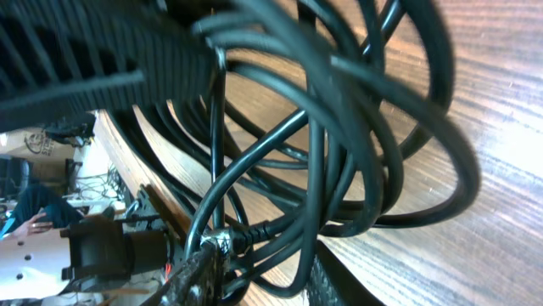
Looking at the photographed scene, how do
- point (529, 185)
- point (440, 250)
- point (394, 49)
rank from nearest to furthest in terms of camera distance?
point (529, 185) < point (440, 250) < point (394, 49)

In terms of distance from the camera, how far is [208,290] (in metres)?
0.070

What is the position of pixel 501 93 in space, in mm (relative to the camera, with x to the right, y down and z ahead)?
(180, -45, 211)

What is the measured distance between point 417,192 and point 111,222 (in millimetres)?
370

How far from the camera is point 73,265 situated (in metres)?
0.311

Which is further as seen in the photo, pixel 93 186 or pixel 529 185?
pixel 93 186

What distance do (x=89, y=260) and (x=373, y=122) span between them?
374 mm

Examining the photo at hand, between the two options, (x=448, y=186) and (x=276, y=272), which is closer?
(x=448, y=186)

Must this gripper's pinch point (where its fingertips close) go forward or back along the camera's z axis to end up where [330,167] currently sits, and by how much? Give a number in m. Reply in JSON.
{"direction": "back", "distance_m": 0.020}

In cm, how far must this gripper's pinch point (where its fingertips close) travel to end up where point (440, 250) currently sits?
19.9

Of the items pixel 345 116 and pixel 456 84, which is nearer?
pixel 345 116

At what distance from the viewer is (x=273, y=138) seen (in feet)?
0.268

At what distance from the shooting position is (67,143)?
3.497 meters

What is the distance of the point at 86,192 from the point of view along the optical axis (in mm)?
3175

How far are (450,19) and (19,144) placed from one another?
4.318m

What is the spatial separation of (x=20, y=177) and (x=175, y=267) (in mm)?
3633

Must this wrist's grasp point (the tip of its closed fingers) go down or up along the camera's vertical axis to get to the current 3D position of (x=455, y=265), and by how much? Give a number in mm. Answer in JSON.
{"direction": "down", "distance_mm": 56}

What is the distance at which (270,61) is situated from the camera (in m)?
0.372

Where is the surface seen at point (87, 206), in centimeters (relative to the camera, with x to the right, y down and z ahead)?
(-196.9, 58.8, 296.1)

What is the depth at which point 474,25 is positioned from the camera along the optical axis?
22.7cm

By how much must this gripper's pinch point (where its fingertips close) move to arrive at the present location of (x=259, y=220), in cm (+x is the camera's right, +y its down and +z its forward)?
(-1.3, 5.4, 26.1)

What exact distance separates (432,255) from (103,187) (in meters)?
3.335

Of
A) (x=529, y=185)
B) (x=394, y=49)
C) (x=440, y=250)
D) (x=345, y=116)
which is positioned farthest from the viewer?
(x=394, y=49)

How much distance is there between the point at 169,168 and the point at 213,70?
0.482 meters

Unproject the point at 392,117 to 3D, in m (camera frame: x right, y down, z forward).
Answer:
(0.118, -0.033, 0.262)

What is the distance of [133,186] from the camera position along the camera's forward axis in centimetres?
59.9

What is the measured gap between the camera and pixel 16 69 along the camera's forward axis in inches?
2.29
